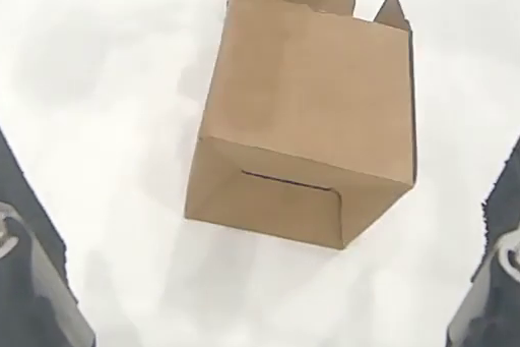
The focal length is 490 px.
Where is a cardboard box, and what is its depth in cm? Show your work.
Pixel: (306, 148)
Edges: (210, 88), (414, 131)
Span in pixels = √((414 - 210)² + (131 - 88)²) = 208 px
Real span ≈ 8.1 cm
Depth = focal length · real span / span in pixels = 490 · 8.1 / 208 = 19.1 cm
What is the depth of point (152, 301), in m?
0.21
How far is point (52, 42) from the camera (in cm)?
27.6
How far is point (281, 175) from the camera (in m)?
0.19
